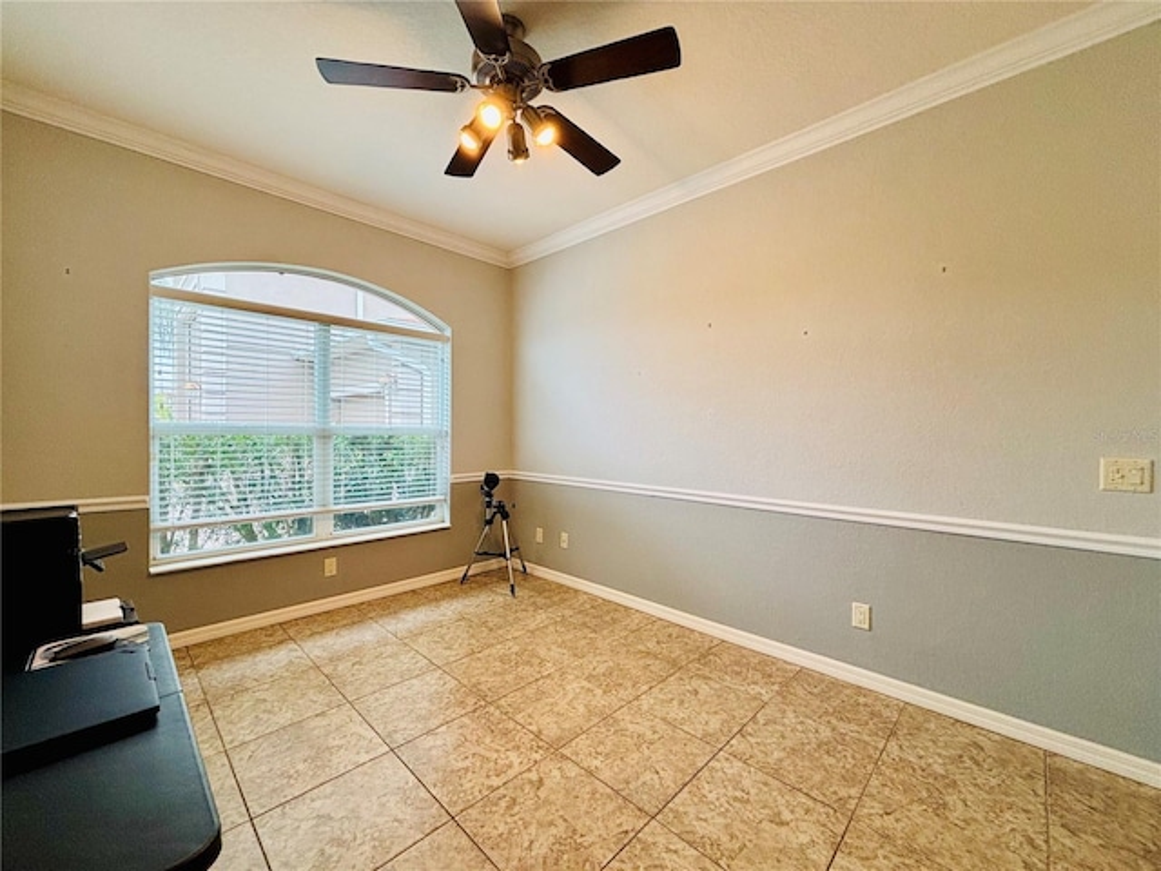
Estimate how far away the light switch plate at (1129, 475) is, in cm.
171.8
